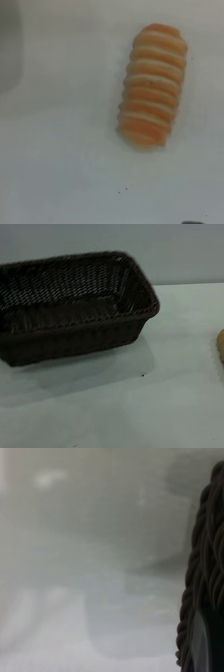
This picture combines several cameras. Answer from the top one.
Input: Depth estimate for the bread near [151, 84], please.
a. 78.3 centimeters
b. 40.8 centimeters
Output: b
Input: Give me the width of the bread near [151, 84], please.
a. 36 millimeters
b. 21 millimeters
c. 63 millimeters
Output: c
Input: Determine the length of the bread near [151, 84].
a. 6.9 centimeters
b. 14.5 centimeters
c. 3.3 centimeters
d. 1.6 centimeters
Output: b
